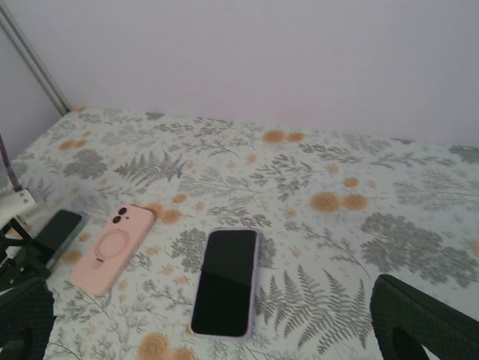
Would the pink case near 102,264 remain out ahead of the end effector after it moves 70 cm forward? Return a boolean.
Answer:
false
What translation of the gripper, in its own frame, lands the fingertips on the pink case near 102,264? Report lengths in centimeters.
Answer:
left: 16.9, down: 24.6, forward: 30.7
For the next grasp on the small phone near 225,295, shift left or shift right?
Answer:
right
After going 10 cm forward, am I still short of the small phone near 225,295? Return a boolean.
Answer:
true
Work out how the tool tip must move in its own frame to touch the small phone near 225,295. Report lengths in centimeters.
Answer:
right: 1.4, down: 22.4, forward: 22.8
